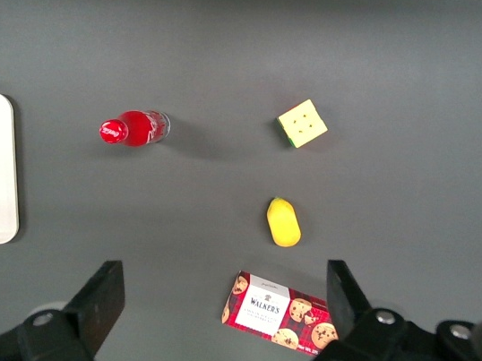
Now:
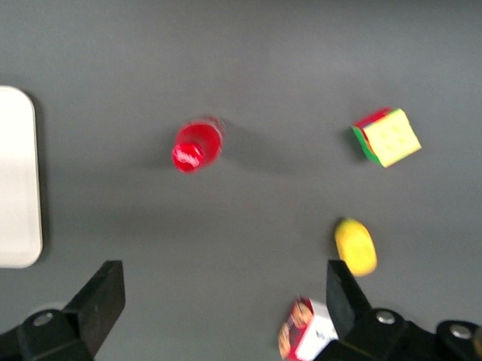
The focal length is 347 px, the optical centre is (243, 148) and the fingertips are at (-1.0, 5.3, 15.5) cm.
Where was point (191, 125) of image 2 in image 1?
[140, 119]
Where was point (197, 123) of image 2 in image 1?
[146, 117]
